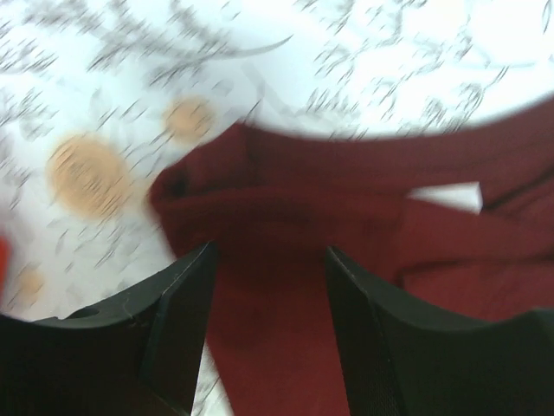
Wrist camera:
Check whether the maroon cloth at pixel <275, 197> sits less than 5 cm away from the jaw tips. Yes.
